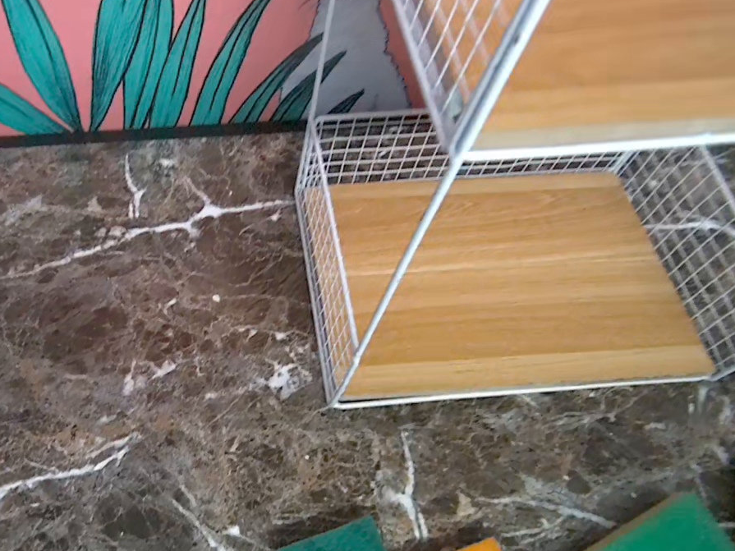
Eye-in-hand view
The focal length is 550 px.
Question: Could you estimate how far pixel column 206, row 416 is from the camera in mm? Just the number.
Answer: 390

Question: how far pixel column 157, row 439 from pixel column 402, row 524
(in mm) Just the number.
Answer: 182

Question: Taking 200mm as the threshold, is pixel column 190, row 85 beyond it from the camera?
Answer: Yes

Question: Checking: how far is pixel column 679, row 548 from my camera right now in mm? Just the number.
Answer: 408

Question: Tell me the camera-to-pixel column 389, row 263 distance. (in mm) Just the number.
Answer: 484

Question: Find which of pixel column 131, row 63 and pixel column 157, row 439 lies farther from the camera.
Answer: pixel column 131, row 63

